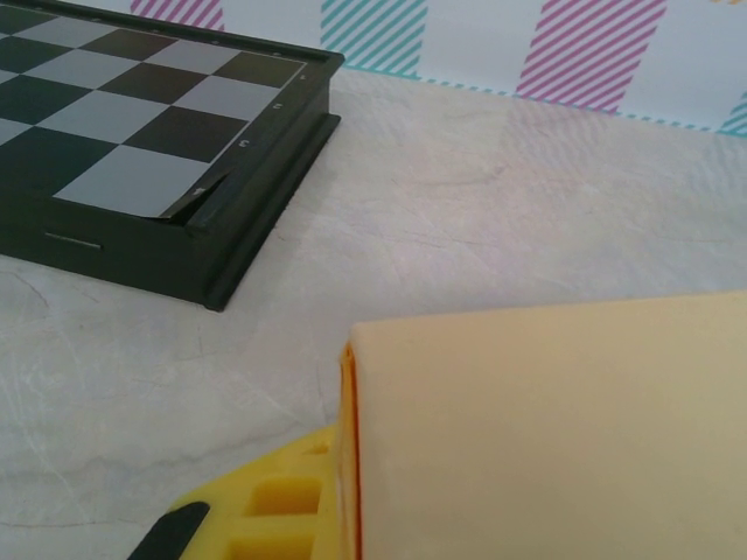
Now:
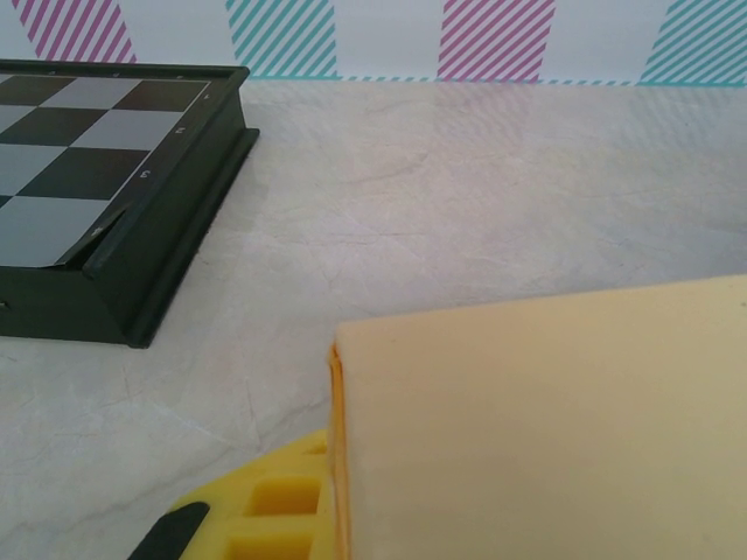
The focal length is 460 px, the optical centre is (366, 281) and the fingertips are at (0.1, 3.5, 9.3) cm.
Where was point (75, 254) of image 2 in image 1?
[179, 210]
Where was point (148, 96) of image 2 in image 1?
[246, 68]
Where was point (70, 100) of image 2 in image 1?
[172, 60]
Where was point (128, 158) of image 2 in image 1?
[227, 125]
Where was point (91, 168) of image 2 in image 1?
[192, 129]
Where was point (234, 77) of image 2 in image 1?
[329, 62]
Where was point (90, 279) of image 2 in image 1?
[190, 236]
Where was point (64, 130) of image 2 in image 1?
[167, 88]
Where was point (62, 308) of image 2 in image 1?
[153, 259]
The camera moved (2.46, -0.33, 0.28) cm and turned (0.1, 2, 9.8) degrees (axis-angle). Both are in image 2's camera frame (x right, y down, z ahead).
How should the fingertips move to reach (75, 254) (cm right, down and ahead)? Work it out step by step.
In image 1: (179, 210)
Lens distortion: small
With the camera's turn undone = (179, 210) rotated by (-0.1, -2, -9.8) degrees = (151, 244)
Disparity in x = 151 - 75 = 76 px
Pixels from centre = 151 - 366 = -215 px
Depth = (focal length · move right - pixels from centre · move ahead) / disparity = (460 · 2.46 - (-215) · 0.28) / 76 = (1131.6 - (-60.2)) / 76 = 1191.8 / 76 = 15.7 cm
Right of the camera ≈ -10.1 cm
Down from the camera ≈ -0.9 cm
Offset = (right, down, depth) - fingertips = (-10.1, -0.9, 15.7) - (0.1, 3.5, 9.3) = (-10.2, -4.4, 6.4) cm
Would closing now pinch that exact spot? no
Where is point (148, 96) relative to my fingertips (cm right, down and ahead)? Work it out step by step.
In image 1: (246, 68)
Lens distortion: small
With the camera's turn undone = (246, 68) rotated by (-0.1, -2, -9.8) degrees = (194, 92)
Disparity in x = 194 - 148 = 46 px
Pixels from centre = 194 - 366 = -172 px
Depth = (focal length · move right - pixels from centre · move ahead) / disparity = (460 · 2.46 - (-172) · 0.28) / 46 = (1131.6 - (-48.16)) / 46 = 1179.76 / 46 = 25.6 cm
Right of the camera ≈ -12.3 cm
Down from the camera ≈ -10.5 cm
Offset = (right, down, depth) - fingertips = (-12.3, -10.5, 25.6) - (0.1, 3.5, 9.3) = (-12.4, -14.0, 16.3) cm
Would closing now pinch that exact spot? no
